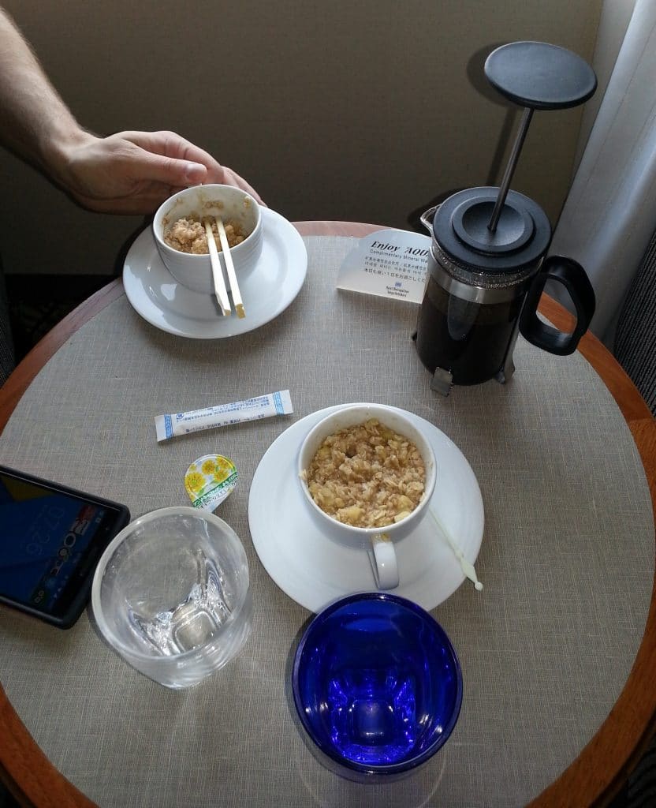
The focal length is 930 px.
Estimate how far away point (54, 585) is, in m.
0.57
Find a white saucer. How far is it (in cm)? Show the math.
Pixel: (352, 566)
Edge pixels: (250, 525), (482, 533)
Span in the image = √((482 - 250)² + (533 - 525)²) = 232 px
True span ≈ 14.8 cm
Depth = focal length × true span / span in the image = 930 × 14.8 / 232 = 59.3 cm
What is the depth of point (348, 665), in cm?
54.9
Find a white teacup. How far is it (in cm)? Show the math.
Pixel: (378, 535)
Edge pixels: (356, 404), (390, 588)
Span in the image = √((390 - 356)² + (588 - 404)²) = 187 px
True span ≈ 11.0 cm
Depth = focal length × true span / span in the image = 930 × 11.0 / 187 = 54.7 cm
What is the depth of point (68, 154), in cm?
77.8
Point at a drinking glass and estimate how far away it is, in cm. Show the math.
Pixel: (173, 596)
Edge pixels: (172, 508), (175, 687)
Span in the image = √((175 - 172)² + (687 - 508)²) = 179 px
True span ≈ 11.0 cm
Depth = focal length × true span / span in the image = 930 × 11.0 / 179 = 57.2 cm
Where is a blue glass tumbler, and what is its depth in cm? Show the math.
Pixel: (376, 686)
Edge pixels: (368, 592), (385, 779)
Span in the image = √((385 - 368)² + (779 - 592)²) = 188 px
True span ≈ 10.8 cm
Depth = focal length × true span / span in the image = 930 × 10.8 / 188 = 53.4 cm
